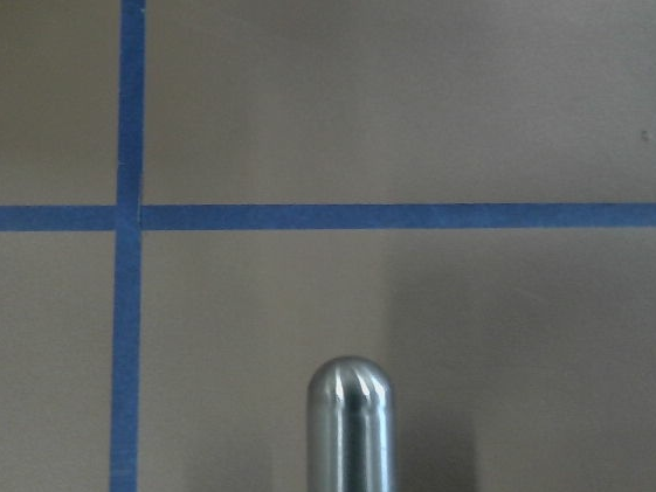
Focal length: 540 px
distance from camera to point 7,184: 20.3 cm
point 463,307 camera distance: 20.8 cm
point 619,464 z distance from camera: 20.5 cm
